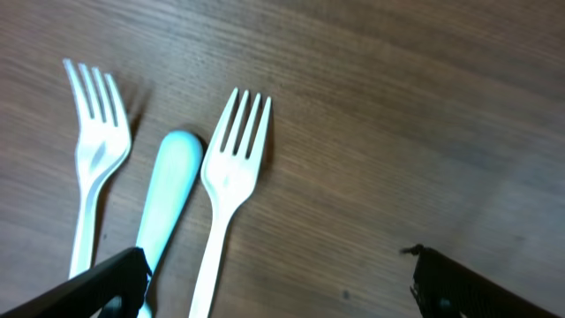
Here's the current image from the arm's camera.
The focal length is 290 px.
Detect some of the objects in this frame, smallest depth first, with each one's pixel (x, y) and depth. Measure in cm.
1. white plastic fork: [229, 176], 13.9 cm
2. light blue handle utensil: [179, 157], 14.4 cm
3. white plastic fork: [104, 142], 14.9 cm

